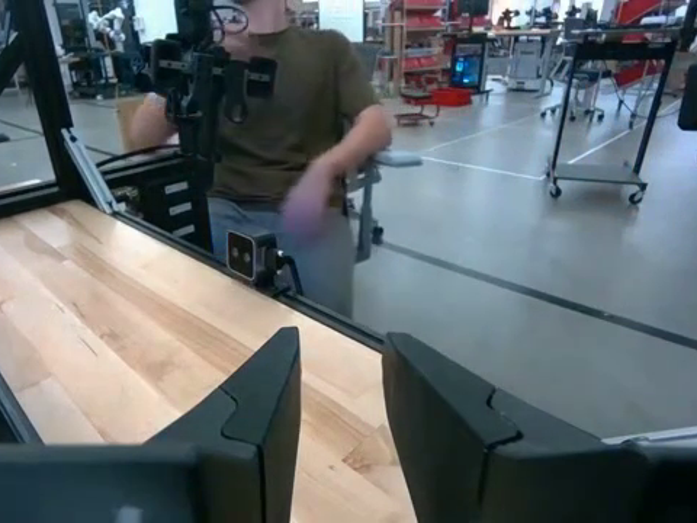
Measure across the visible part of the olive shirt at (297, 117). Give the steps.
True size ≈ 31.1 cm
Edges: (272, 204), (322, 31)
Size in the image = √((322 − 272)² + (204 − 31)²) = 180 px
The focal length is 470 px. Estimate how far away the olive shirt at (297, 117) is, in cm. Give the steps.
Distance from the camera = focal length × true size ÷ size in the image = 470 × 31.1 ÷ 180 = 81.2 cm
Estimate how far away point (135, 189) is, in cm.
75.7
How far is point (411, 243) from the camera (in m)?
2.156
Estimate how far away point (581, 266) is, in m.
1.920
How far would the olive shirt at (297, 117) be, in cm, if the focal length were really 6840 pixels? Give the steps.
Distance from the camera = focal length × true size ÷ size in the image = 6840 × 31.1 ÷ 180 = 1181.8 cm
